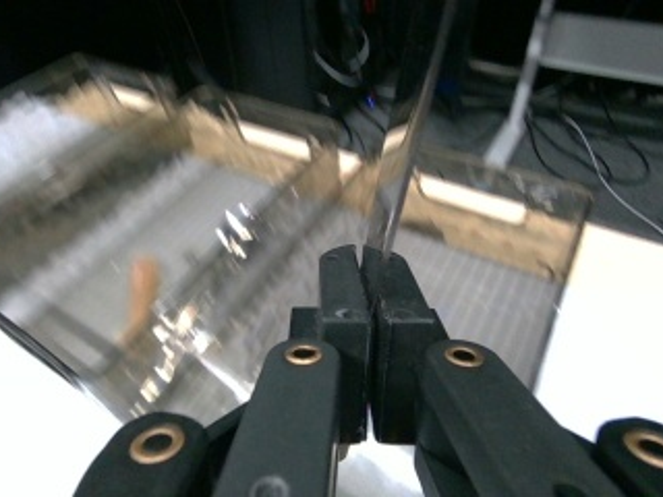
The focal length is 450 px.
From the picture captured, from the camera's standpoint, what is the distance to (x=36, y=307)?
348 mm

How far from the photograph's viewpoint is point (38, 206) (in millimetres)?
429

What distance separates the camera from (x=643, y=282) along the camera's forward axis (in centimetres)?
34.8

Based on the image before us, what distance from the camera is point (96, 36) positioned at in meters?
1.224

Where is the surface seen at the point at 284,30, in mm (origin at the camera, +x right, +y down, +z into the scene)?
(-139, -648, 1325)

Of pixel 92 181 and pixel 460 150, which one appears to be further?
pixel 460 150

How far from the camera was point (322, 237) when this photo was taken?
1.238 feet

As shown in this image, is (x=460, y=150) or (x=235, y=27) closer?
(x=235, y=27)

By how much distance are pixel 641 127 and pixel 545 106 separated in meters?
0.311

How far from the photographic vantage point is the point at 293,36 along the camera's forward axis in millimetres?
1330

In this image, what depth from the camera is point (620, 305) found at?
0.333m

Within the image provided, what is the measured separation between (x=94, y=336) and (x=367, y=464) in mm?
217

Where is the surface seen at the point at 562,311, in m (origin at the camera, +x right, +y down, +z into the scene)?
(0.165, 0.045, 0.329)

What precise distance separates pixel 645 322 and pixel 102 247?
0.429 metres

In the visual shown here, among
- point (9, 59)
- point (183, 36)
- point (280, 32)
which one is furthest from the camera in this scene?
point (183, 36)

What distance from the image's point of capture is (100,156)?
0.478 m

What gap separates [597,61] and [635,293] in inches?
51.23
